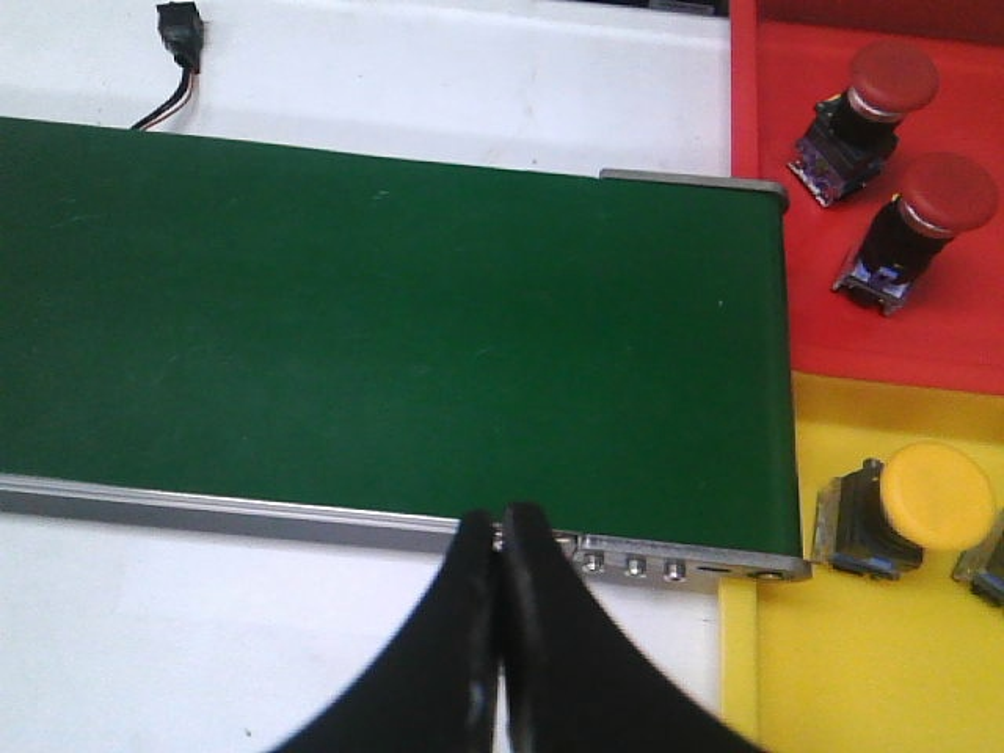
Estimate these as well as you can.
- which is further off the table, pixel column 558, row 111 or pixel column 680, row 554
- pixel column 680, row 554
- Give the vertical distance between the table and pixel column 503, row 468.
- ~69 mm
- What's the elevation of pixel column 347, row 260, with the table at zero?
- ~68 mm
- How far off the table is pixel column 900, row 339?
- ~0 mm
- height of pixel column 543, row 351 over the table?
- ~68 mm
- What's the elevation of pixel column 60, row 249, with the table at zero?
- ~67 mm
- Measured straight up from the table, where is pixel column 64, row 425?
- ~66 mm
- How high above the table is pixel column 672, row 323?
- ~67 mm
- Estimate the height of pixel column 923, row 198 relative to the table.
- ~76 mm
